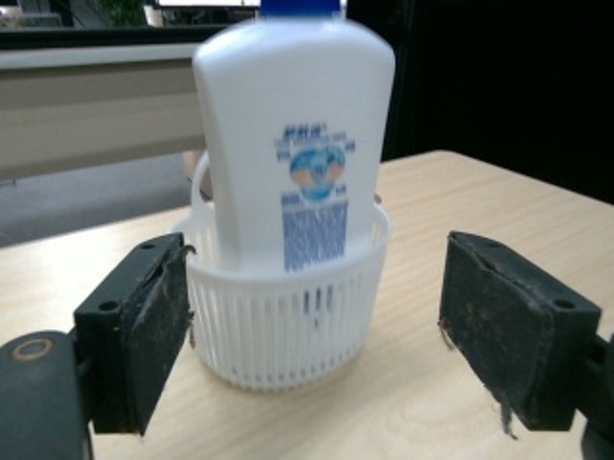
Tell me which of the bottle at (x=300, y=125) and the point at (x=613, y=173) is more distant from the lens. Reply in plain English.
Depth comparison of the bottle at (x=300, y=125) and the point at (x=613, y=173): the farther is the point at (x=613, y=173).
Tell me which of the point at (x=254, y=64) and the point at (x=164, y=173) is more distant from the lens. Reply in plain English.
Depth comparison of the point at (x=254, y=64) and the point at (x=164, y=173): the farther is the point at (x=164, y=173).
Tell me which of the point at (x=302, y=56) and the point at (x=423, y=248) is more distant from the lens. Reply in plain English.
Depth comparison of the point at (x=302, y=56) and the point at (x=423, y=248): the farther is the point at (x=423, y=248).
